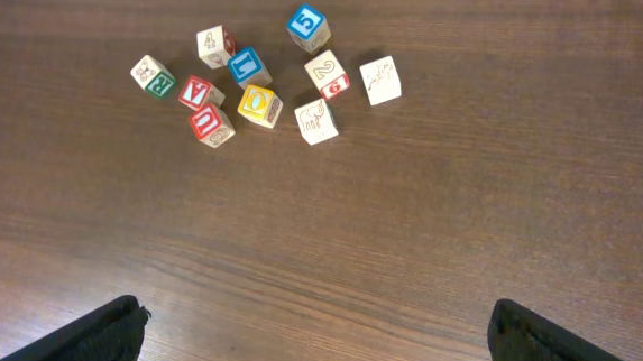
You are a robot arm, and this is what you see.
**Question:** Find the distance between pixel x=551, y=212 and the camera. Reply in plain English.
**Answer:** Looking through the camera, pixel x=551, y=212 is about 0.311 m away.

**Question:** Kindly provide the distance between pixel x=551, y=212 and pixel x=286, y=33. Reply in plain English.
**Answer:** Pixel x=551, y=212 and pixel x=286, y=33 are 0.315 m apart.

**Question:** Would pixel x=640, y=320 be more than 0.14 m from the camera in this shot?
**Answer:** yes

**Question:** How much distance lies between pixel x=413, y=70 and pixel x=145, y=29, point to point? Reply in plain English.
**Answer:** The real-world distance between pixel x=413, y=70 and pixel x=145, y=29 is approximately 0.333 m.

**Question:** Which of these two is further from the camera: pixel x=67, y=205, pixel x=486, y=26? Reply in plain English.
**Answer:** Of the two, pixel x=67, y=205 and pixel x=486, y=26, the farther is pixel x=67, y=205.

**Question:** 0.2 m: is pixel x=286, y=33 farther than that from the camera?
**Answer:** yes

